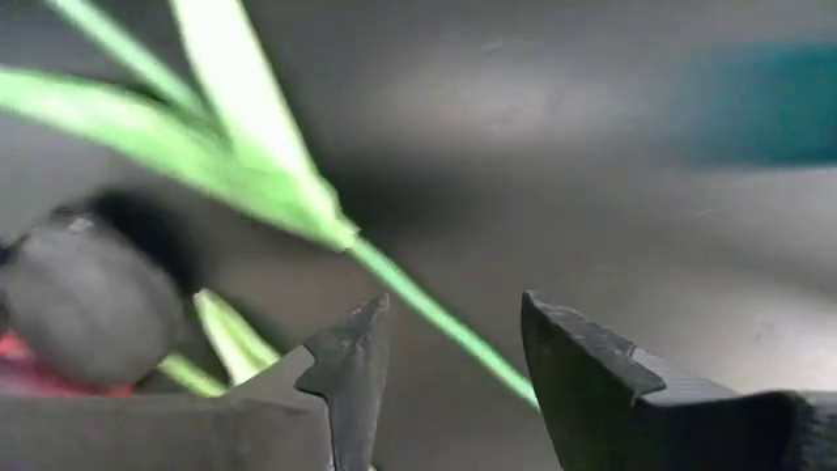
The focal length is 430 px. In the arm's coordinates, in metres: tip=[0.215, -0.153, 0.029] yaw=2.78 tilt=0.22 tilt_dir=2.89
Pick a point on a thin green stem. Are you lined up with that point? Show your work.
Thin green stem: at (438, 318)
Where the gripper would land: (420, 250)
Gap right in the image ≈ 0.007 m
Gap up in the image ≈ -0.028 m
Image right, in the arm's axes = (cos(yaw), sin(yaw)) = (cos(2.78), sin(2.78)) = (-0.935, 0.354)
Image up, in the arm's axes = (-sin(yaw), cos(yaw)) = (-0.354, -0.935)
Move = gap right · image right + gap up · image up = 0.007 · (-0.935, 0.354) + (-0.028) · (-0.354, -0.935) = (0.003, 0.029) m
Target = tip + move = (0.215, -0.153) + (0.003, 0.029) = (0.218, -0.124) m
Length of the move = √(0.003² + 0.029²) = 0.029 m
Lined up (within 0.02 m)? 0.029 ≥ 0.02, so no
